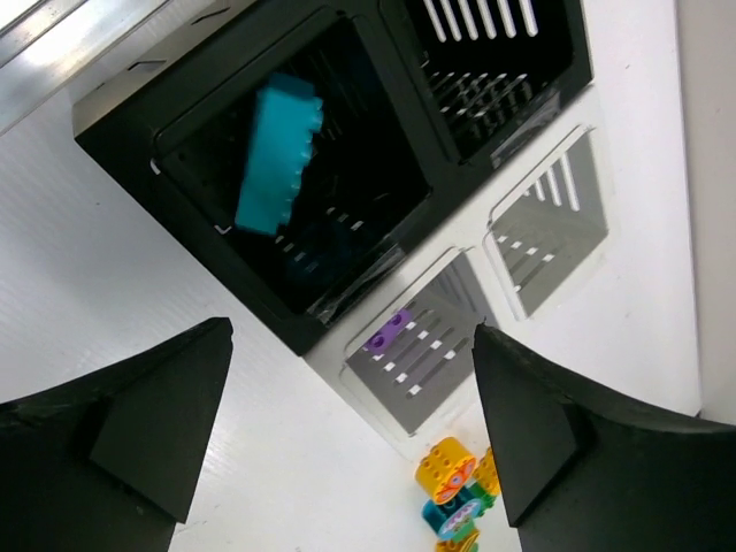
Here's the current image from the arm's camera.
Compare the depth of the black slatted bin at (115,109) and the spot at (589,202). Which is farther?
spot at (589,202)

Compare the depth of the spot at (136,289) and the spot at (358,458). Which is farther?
spot at (358,458)

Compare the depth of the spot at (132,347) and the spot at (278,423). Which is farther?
spot at (278,423)

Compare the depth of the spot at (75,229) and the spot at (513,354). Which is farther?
spot at (75,229)

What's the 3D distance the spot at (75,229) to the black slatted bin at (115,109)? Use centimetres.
14.7

